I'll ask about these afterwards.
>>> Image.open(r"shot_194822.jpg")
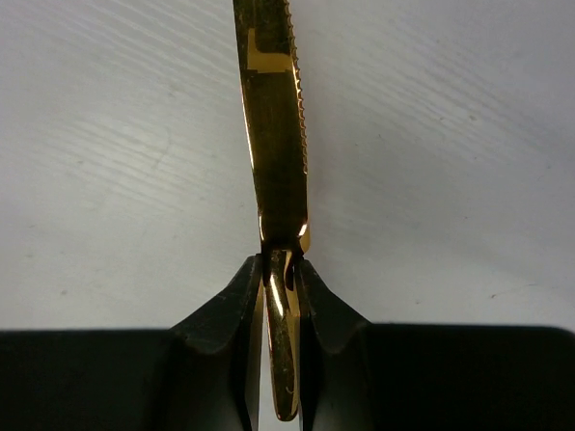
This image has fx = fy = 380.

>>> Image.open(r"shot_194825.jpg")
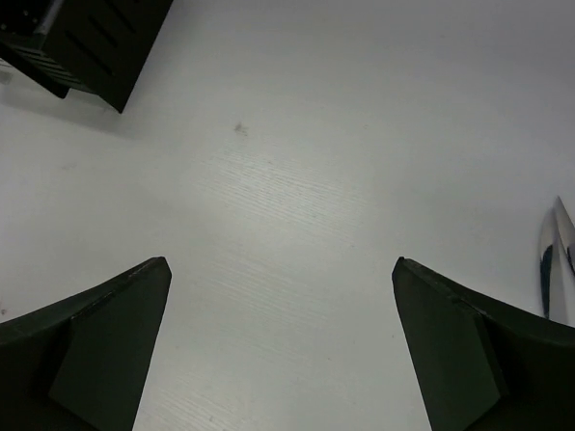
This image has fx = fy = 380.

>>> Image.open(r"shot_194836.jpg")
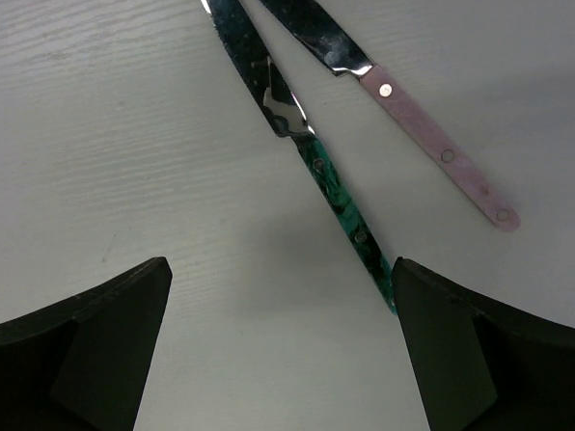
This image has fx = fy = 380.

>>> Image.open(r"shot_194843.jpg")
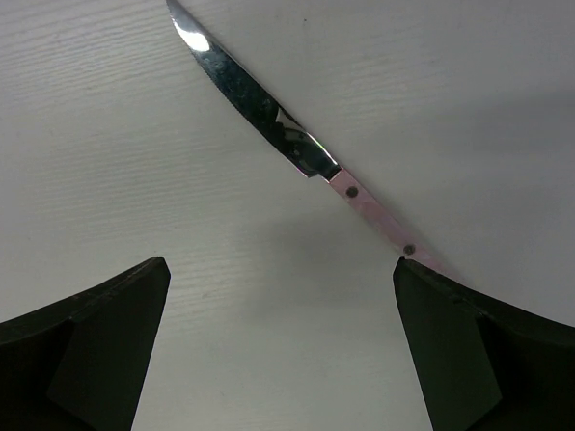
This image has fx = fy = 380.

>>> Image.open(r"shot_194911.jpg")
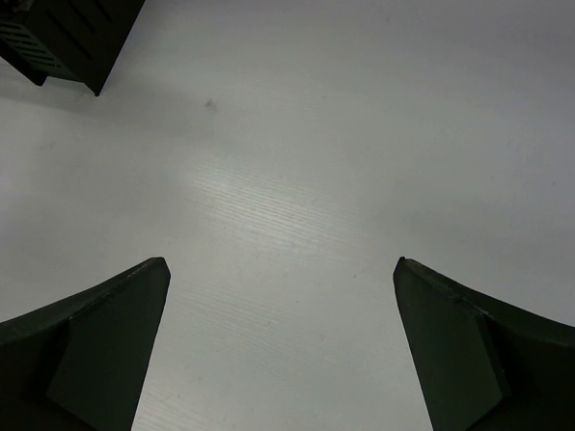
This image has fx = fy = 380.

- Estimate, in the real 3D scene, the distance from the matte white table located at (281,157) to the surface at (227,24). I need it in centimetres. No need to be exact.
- 22 centimeters.
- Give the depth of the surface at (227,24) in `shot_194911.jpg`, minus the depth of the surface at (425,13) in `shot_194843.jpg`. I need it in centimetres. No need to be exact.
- 33 centimeters.
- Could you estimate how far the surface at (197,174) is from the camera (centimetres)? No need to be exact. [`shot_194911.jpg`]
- 44 centimeters.
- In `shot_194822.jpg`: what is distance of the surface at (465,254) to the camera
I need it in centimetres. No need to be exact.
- 18 centimeters.
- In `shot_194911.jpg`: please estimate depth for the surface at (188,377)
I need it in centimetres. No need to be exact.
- 37 centimeters.
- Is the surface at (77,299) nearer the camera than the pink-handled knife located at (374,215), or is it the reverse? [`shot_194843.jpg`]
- The surface at (77,299).
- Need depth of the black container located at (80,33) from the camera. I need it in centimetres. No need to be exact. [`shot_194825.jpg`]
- 39 centimeters.
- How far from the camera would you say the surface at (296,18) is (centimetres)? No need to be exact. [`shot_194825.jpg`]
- 45 centimeters.
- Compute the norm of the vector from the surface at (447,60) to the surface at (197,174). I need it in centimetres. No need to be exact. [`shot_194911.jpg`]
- 32 centimeters.
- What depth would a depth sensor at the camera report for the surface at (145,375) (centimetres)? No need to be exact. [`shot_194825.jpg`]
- 12 centimeters.
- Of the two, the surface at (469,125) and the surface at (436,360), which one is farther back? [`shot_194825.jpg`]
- The surface at (469,125).
